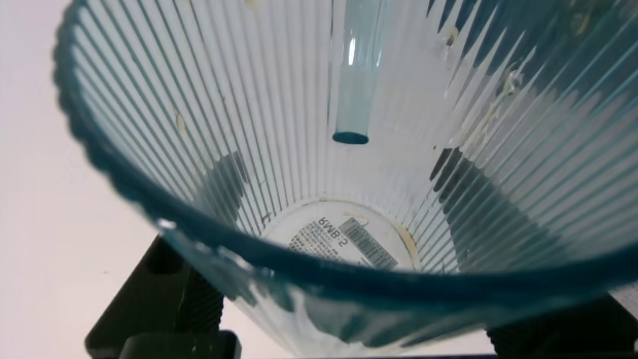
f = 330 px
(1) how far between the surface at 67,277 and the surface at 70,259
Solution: around 0.016m
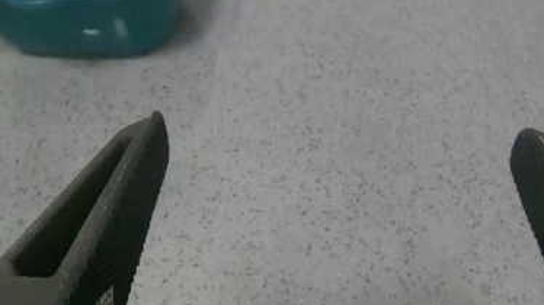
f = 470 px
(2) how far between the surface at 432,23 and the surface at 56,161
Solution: around 0.381m
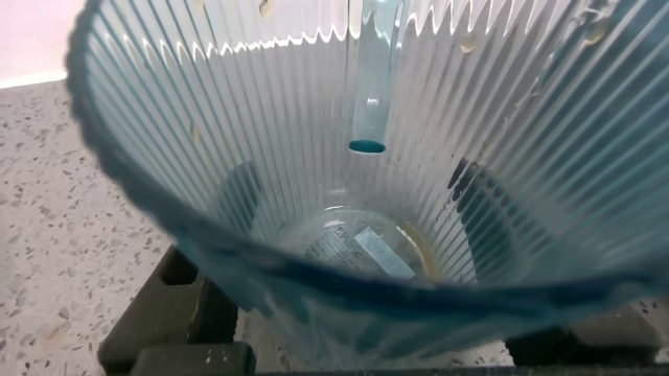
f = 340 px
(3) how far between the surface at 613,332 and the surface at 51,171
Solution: around 0.219m
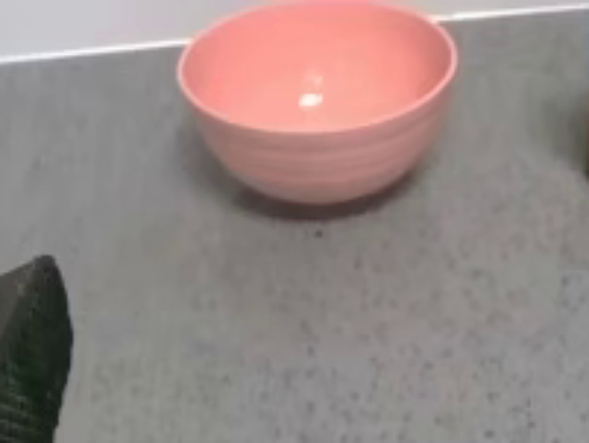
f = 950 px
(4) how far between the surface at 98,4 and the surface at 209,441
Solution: around 0.387m
